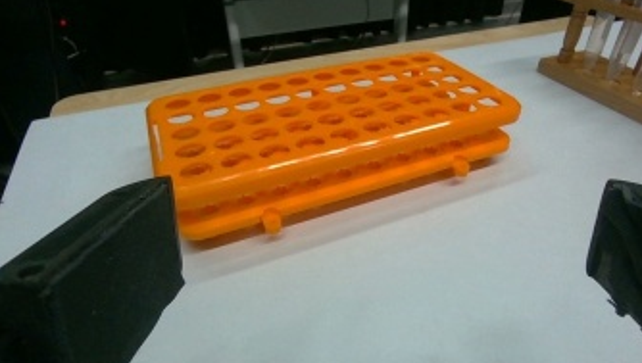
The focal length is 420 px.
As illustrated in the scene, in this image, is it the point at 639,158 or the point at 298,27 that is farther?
the point at 298,27

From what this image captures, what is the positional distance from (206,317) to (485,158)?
22.9 centimetres

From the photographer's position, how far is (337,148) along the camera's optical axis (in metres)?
0.250

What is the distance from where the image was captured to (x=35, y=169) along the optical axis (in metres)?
0.329

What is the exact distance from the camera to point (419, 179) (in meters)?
0.299

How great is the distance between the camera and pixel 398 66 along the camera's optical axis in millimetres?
357

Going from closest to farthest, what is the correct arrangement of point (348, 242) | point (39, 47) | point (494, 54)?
point (348, 242)
point (494, 54)
point (39, 47)

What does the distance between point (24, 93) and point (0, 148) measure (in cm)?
18.1

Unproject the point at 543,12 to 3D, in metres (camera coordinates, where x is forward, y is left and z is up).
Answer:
(1.377, -0.762, 0.581)

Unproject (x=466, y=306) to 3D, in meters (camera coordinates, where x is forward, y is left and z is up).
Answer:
(0.212, -0.075, -0.064)

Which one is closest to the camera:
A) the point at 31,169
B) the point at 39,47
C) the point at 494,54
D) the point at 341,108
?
the point at 341,108

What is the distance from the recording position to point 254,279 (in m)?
0.233

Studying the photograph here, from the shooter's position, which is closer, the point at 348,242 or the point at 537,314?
the point at 537,314

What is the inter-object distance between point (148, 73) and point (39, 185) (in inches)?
64.28

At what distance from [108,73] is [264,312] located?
2043 mm

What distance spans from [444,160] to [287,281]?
0.135 m

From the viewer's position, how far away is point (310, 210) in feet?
0.910

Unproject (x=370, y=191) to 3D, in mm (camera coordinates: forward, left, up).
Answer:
(290, -35, -7)

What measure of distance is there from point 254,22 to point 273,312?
1.674 m

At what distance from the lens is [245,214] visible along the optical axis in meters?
0.245

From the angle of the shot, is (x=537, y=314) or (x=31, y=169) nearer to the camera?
(x=537, y=314)

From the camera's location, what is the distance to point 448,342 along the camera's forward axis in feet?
0.643

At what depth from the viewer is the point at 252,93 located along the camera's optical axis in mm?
316
